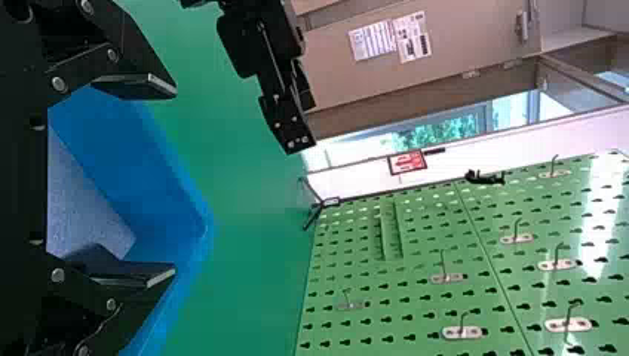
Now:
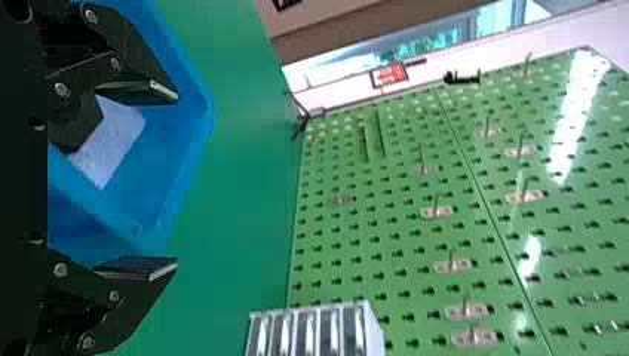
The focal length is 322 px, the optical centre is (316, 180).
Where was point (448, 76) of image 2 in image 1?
[470, 173]
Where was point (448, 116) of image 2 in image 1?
[471, 215]
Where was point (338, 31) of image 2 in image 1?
[358, 115]
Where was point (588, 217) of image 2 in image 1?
out of view
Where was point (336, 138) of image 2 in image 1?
[350, 230]
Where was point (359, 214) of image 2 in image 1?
[373, 325]
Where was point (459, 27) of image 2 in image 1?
[475, 115]
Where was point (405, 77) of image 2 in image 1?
[424, 166]
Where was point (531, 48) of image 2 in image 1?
[553, 146]
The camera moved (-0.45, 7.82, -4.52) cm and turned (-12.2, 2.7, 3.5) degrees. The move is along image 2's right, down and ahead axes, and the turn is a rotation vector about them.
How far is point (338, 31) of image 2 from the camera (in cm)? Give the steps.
Match in image 1: (358, 115)
Lens distortion: small
Without the rotation = (358, 115) rotated by (12.2, -2.7, -3.5) degrees = (339, 38)
Shift in y = 38 - 31 = 7 px, too small to triangulate
Depth ≈ 251.8 cm
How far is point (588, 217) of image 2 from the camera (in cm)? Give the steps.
Match in image 1: out of view, so can't triangulate
Depth ≈ 66.6 cm
